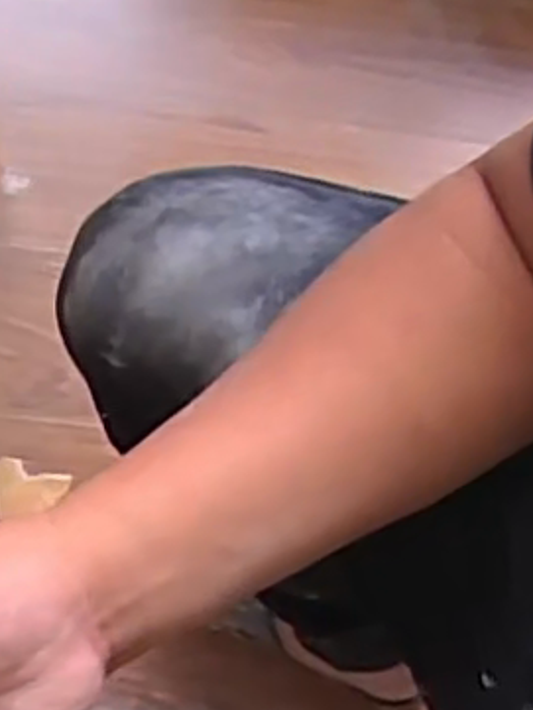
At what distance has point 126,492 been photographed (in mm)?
392

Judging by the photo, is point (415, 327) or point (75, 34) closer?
point (415, 327)

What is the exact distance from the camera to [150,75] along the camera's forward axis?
1.032 metres

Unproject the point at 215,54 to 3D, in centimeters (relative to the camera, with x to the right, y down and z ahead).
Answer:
(-4.5, -26.7, 103.8)

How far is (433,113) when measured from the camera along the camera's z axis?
39.22 inches

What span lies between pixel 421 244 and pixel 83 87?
0.662 m

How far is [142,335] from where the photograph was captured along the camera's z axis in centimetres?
49.5

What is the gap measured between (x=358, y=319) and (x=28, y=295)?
1.943 feet

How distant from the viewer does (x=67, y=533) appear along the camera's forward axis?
1.241 feet

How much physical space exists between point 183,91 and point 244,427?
67.1 centimetres

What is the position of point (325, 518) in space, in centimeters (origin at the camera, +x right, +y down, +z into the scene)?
(2.1, 5.8, 40.9)

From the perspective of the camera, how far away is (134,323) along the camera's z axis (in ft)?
1.619

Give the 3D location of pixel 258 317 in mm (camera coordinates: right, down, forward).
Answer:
(-3, -15, 483)

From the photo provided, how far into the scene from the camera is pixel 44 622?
14.40 inches

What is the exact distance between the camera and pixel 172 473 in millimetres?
397

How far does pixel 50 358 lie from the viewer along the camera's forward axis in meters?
0.950

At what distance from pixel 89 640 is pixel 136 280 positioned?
0.168 meters

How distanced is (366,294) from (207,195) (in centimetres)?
10.3

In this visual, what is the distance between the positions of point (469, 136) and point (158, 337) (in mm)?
582
